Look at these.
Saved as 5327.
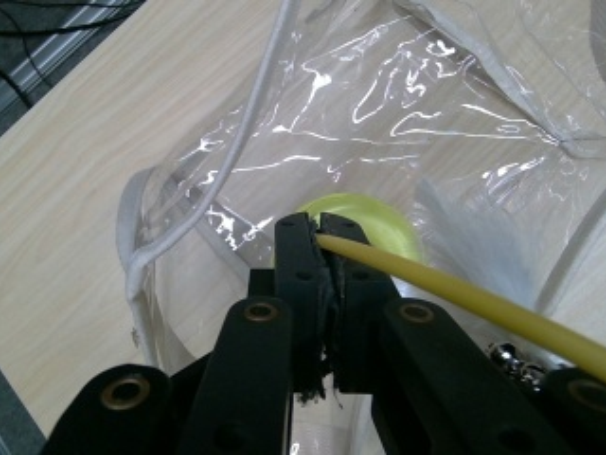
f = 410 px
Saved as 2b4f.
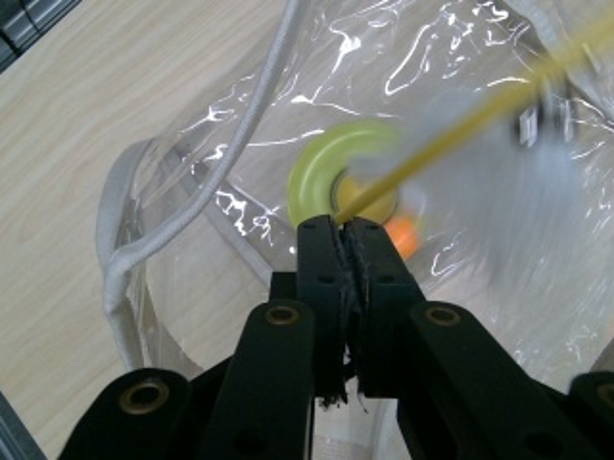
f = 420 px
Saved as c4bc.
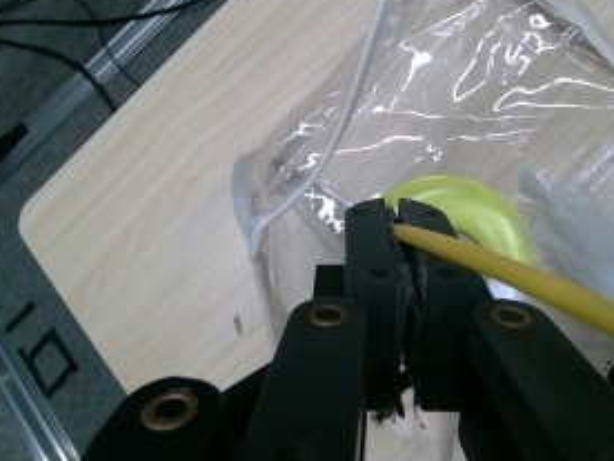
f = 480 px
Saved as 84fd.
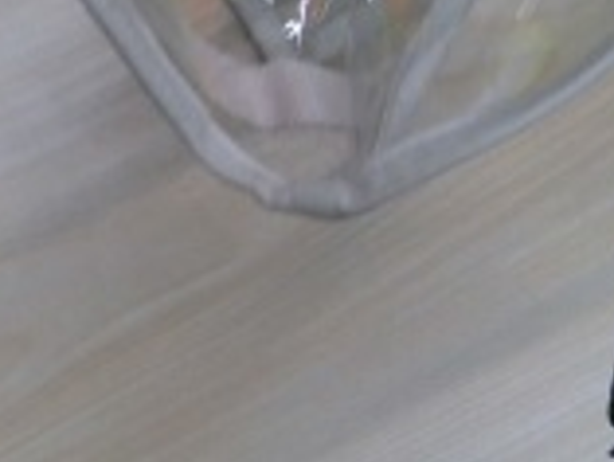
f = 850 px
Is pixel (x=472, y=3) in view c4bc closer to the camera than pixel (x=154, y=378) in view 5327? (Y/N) N
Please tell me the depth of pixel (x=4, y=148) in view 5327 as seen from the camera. About 349 mm
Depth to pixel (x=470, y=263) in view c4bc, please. About 88 mm
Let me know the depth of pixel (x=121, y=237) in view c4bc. About 432 mm
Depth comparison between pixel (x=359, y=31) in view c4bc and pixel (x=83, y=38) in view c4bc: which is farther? Pixel (x=83, y=38) in view c4bc
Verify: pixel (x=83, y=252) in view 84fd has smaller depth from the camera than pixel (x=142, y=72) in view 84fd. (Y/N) N
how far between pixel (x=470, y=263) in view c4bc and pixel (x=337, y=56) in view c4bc About 338 mm
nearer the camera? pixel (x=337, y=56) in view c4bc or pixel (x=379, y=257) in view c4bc Pixel (x=379, y=257) in view c4bc
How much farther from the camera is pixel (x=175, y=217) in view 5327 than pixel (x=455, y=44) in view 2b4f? 46 mm
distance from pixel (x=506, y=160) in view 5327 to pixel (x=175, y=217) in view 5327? About 259 mm
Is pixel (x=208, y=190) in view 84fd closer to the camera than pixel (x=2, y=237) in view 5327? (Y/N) Y
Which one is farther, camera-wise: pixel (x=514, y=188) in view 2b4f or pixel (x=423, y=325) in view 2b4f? Pixel (x=514, y=188) in view 2b4f
